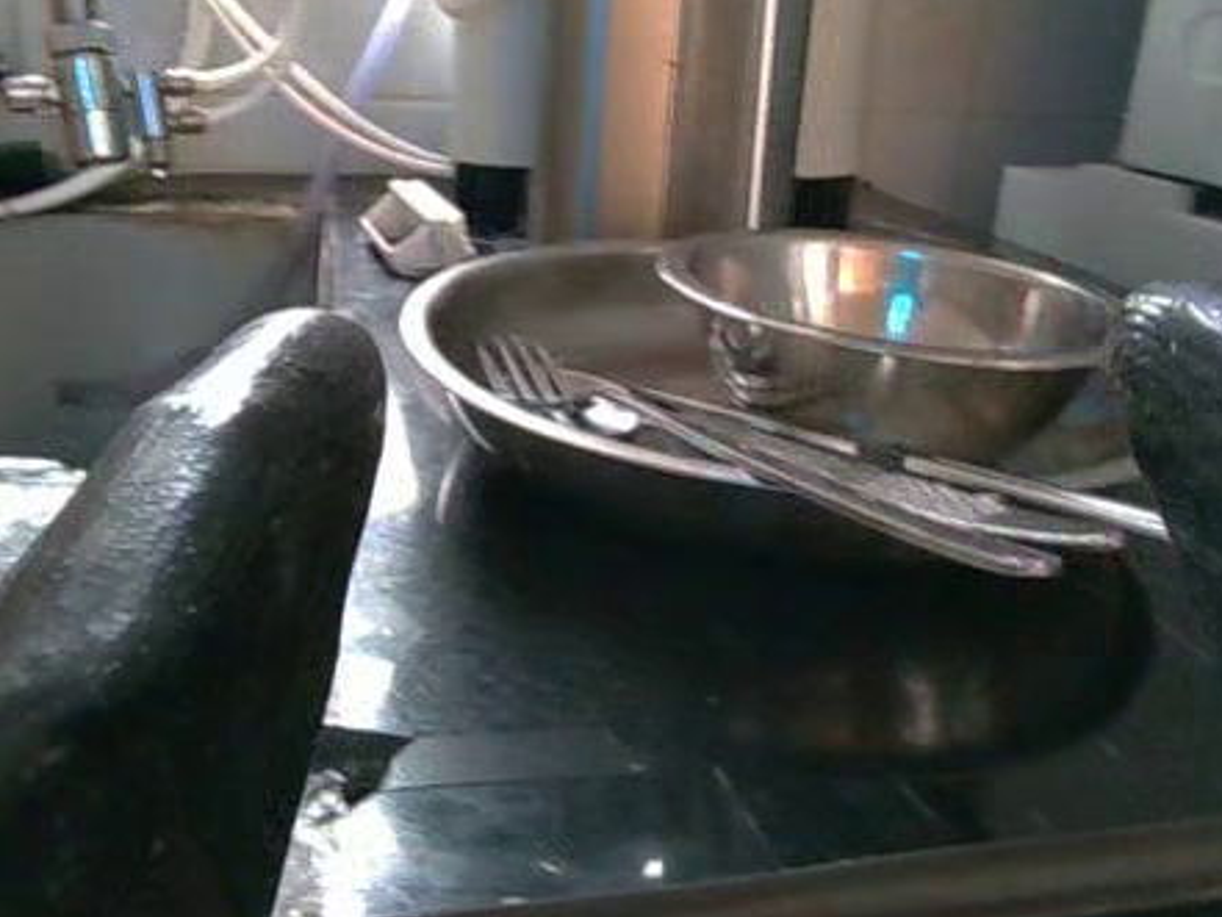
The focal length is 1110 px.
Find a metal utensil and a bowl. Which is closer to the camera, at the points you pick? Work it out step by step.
Metal utensil: pixel (522, 367), depth ≈ 30.1 cm
Bowl: pixel (915, 380), depth ≈ 23.9 cm
Comparison: 23.9 < 30.1
Closer to the camera: bowl
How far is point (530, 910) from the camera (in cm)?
14.7
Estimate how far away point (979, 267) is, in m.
0.302
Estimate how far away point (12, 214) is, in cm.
53.7
